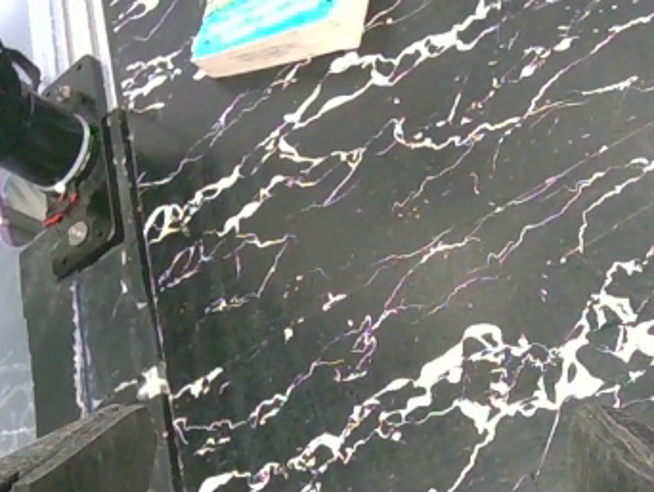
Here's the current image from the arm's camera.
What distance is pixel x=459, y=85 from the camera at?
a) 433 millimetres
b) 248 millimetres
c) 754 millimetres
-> a
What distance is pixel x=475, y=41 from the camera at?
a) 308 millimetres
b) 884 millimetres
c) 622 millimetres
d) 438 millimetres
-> d
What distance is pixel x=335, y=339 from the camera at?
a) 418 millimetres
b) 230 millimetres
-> a
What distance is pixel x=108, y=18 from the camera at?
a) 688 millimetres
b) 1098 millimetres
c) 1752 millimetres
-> a
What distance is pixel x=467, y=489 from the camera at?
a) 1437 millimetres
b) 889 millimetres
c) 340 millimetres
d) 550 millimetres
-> c
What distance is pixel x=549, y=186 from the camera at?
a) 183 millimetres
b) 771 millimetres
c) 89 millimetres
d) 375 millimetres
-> d
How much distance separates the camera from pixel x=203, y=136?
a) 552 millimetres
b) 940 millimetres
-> a
